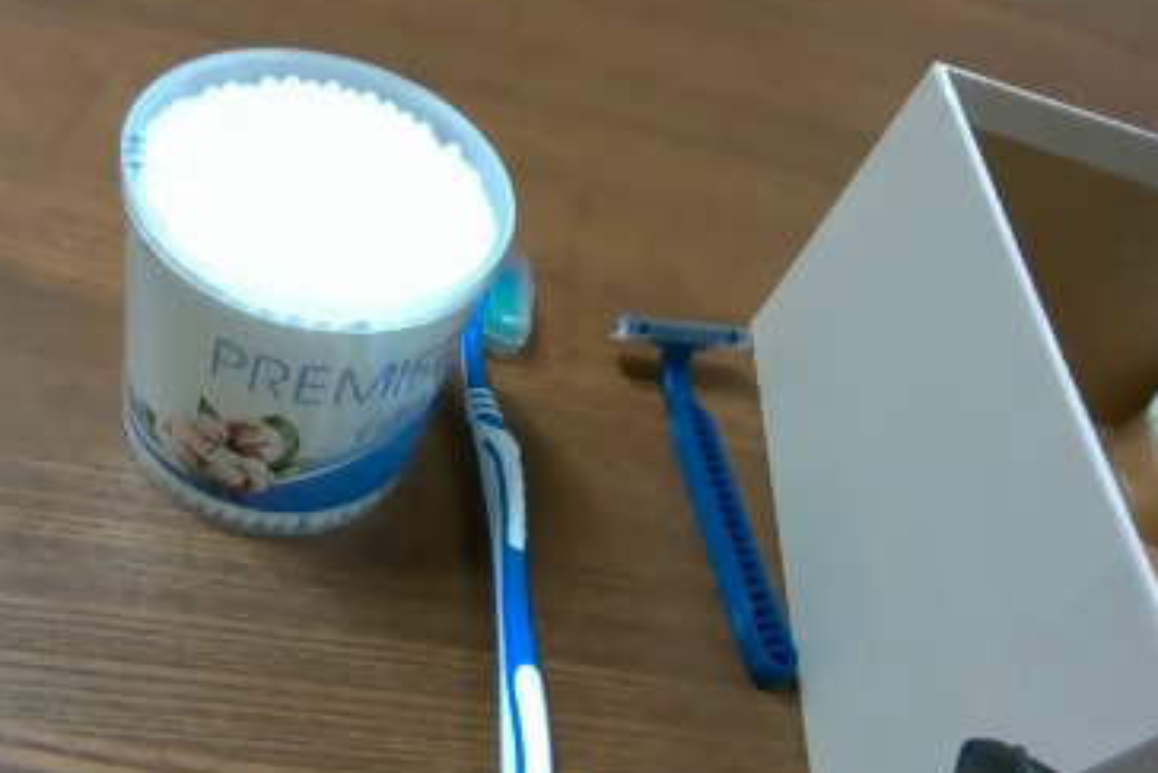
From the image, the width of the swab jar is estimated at 7.1 cm.
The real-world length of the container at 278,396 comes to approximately 10.8 cm.
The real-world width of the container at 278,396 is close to 7.1 cm.
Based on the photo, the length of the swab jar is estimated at 10.8 cm.
